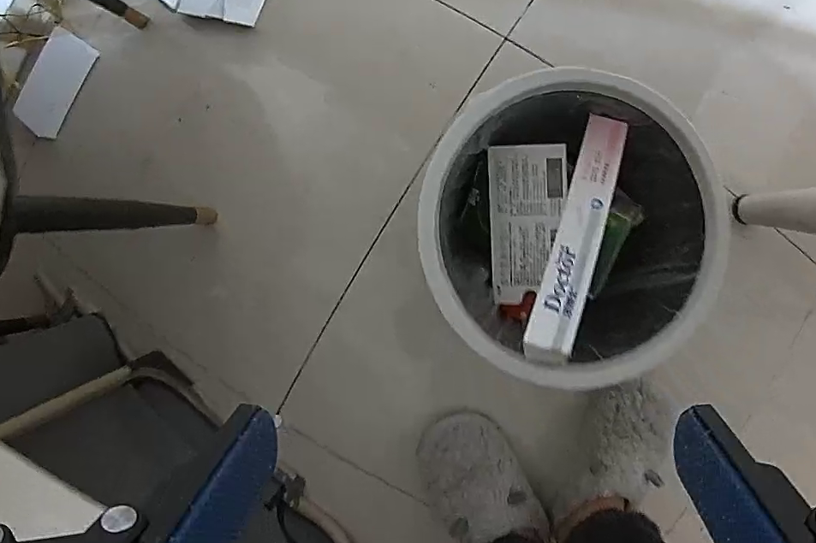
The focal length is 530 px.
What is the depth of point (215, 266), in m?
0.619
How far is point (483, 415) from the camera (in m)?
0.640
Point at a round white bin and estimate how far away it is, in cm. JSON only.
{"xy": [660, 291], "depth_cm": 43.1}
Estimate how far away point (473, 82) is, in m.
0.618
